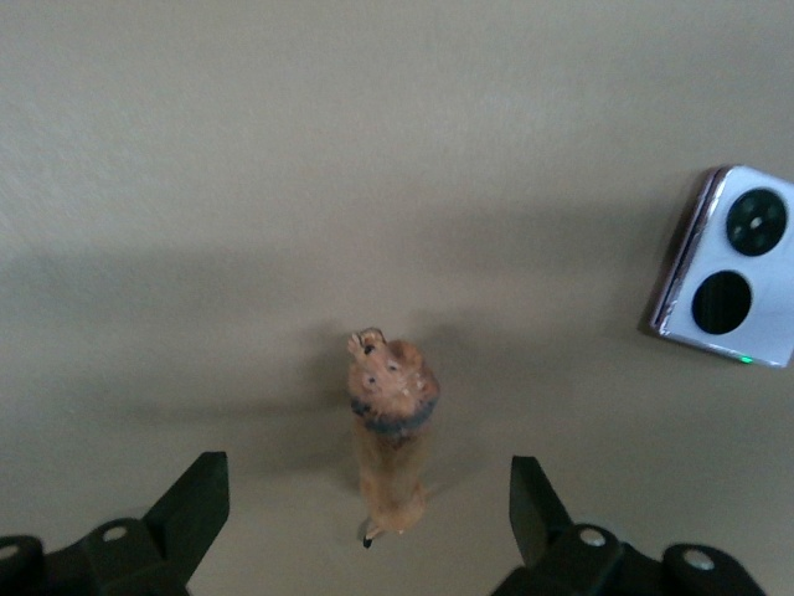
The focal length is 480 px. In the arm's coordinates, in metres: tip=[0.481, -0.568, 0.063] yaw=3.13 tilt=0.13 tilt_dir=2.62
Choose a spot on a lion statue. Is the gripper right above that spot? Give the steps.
Lion statue: at (391, 427)
Where the gripper would land: (367, 457)
Error right in the image ≈ 0.008 m
Error up in the image ≈ 0.019 m
Image right, in the arm's axes = (cos(yaw), sin(yaw)) = (cos(3.13), sin(3.13)) = (-1.000, 0.012)
Image up, in the arm's axes = (-sin(yaw), cos(yaw)) = (-0.012, -1.000)
Move = error right * image right + error up * image up = 0.008 * (-1.000, 0.012) + 0.019 * (-0.012, -1.000) = (-0.008, -0.019) m
New position = tip + move = (0.481, -0.568) + (-0.008, -0.019) = (0.473, -0.587) m
Distance to move = sqrt((-0.008)^2 + (-0.019)^2) = 0.021 m
Lined up (within 0.02 m)? 0.021 >= 0.02, so no
